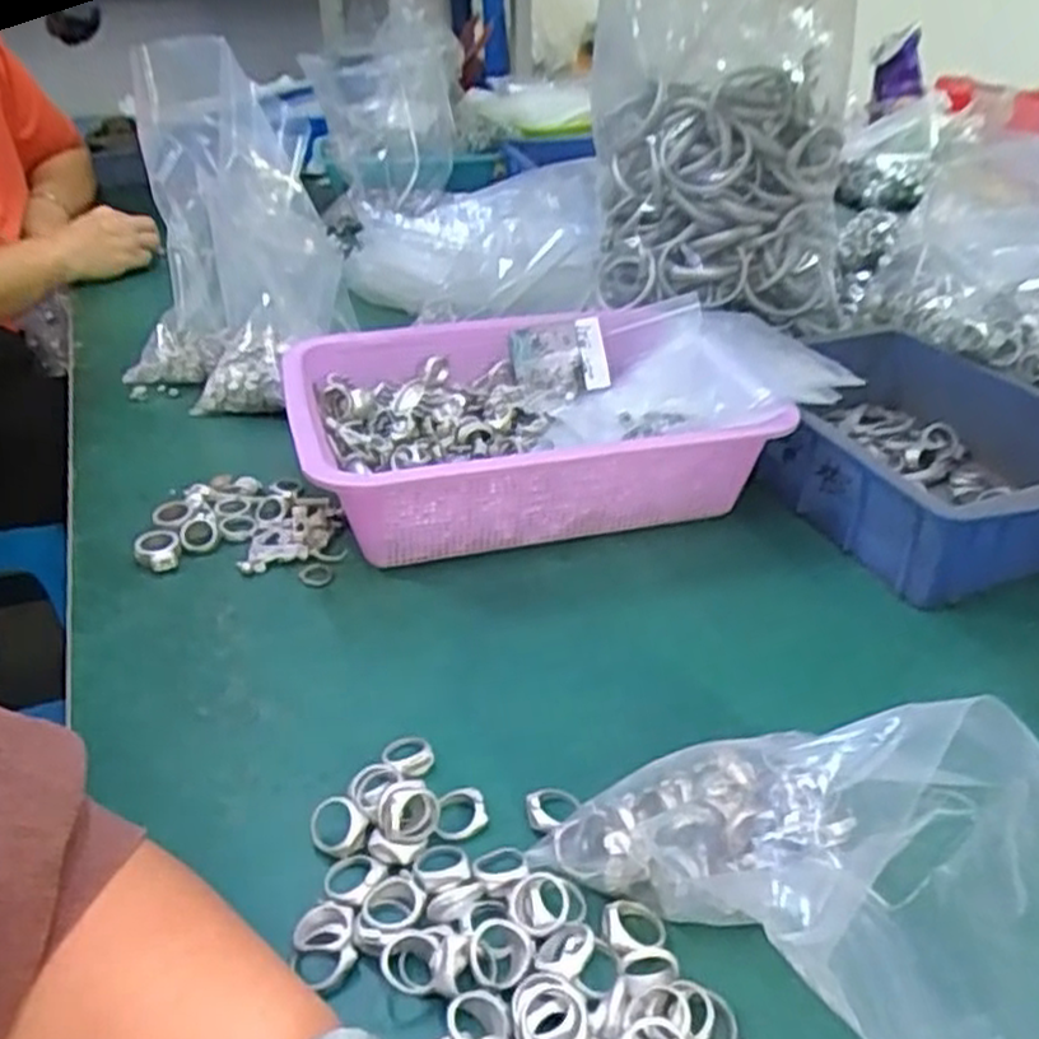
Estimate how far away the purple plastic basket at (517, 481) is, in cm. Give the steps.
Edge pixels: (298, 462), (797, 407)
Physical span: about 34.1 cm
Apparent span = sqrt((797 - 298)^2 + (462 - 407)^2) = 502 px
Focal length: about 900 px
Depth = focal length * physical span / apparent span = 900 * 34.1 / 502 = 61.1 cm
